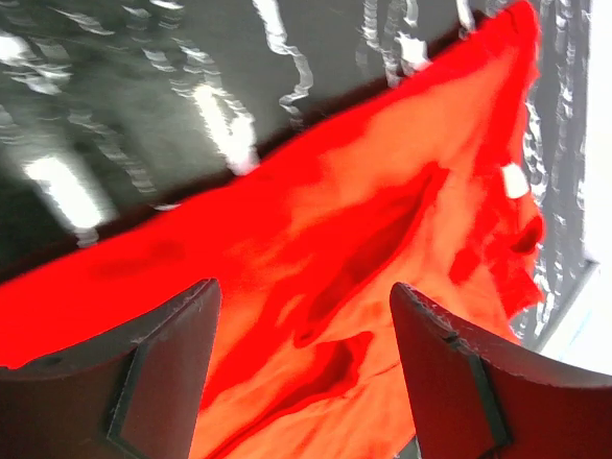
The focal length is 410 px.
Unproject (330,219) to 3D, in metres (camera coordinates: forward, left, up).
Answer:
(0.197, -0.012, 0.005)

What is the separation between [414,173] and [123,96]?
146 millimetres

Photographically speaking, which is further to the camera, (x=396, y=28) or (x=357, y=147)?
(x=396, y=28)

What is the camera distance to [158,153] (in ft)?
0.496

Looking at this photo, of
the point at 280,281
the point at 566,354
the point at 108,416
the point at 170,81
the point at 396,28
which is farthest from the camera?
the point at 566,354

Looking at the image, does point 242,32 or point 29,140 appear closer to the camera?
point 29,140

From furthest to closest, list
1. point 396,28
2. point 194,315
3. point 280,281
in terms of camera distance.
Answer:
point 396,28 > point 280,281 > point 194,315

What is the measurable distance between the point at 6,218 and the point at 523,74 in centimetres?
30.8

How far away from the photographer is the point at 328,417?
240 millimetres

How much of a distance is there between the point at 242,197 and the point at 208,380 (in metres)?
0.082

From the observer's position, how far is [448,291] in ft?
0.854

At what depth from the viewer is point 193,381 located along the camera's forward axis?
116 millimetres

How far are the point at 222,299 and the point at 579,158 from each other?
42.3cm

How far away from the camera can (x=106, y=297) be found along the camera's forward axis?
14.4 cm

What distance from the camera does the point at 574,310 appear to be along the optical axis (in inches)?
21.06

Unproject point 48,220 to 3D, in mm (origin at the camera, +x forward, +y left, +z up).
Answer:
(133, 84, 3)

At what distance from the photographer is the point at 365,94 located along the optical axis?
0.211m

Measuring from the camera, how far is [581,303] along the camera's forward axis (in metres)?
0.546

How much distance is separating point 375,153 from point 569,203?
346 millimetres

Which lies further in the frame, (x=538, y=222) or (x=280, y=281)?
(x=538, y=222)

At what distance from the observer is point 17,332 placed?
0.129m

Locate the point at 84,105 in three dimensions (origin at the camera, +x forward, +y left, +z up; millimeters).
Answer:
(133, 72, 40)
